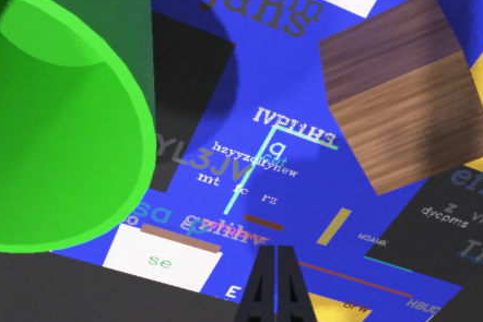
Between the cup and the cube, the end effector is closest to the cube.
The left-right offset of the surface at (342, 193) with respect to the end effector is 2.8 cm right.
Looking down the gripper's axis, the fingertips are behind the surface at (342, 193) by 9.8 cm.
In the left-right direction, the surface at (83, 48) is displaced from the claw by 6.6 cm left.
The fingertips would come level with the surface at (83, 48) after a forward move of 8.8 cm.
